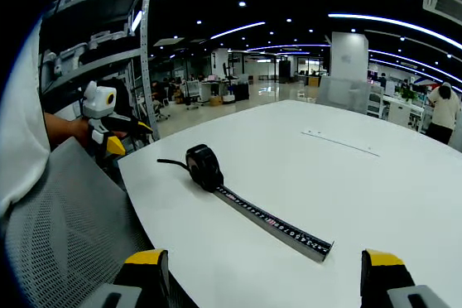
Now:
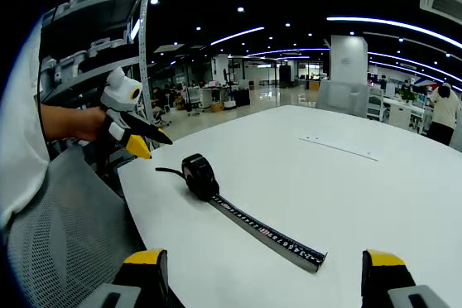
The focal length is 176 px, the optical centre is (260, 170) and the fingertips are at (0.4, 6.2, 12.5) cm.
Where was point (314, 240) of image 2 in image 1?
[319, 230]
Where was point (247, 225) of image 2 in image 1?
[253, 215]
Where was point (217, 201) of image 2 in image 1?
[222, 192]
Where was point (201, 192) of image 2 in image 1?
[206, 183]
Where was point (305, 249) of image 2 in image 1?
[312, 239]
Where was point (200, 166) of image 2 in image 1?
[206, 156]
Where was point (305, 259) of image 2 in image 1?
[312, 249]
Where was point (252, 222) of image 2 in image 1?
[258, 212]
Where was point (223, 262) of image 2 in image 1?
[229, 252]
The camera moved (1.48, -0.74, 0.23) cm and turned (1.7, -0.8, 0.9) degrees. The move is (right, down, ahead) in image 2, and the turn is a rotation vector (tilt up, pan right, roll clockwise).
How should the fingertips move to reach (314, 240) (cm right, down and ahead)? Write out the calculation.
Match in image 1: (319, 230)
Lens distortion: small
Without the rotation = (319, 230) rotated by (-1.7, 0.8, -0.9) degrees = (323, 235)
Shift in x = 323 − 314 = 9 px, too small to triangulate
Depth by eye ≈ 25.4 cm
Right of the camera ≈ 8.6 cm
Down from the camera ≈ 11.1 cm
Offset = (right, down, depth) − fingertips = (8.6, 11.1, 25.4) − (0.4, 6.2, 12.5) = (8.2, 4.9, 12.9) cm
Is that point where the fingertips would close? no
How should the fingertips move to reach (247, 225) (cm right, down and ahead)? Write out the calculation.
Match in image 1: (253, 215)
Lens distortion: small
Without the rotation = (253, 215) rotated by (-1.7, 0.8, -0.9) degrees = (256, 221)
Shift in x = 256 − 247 = 9 px, too small to triangulate
Depth by eye ≈ 27.7 cm
Right of the camera ≈ -2.0 cm
Down from the camera ≈ 9.1 cm
Offset = (right, down, depth) − fingertips = (-2.0, 9.1, 27.7) − (0.4, 6.2, 12.5) = (-2.4, 2.9, 15.2) cm
Is that point where the fingertips would close? no
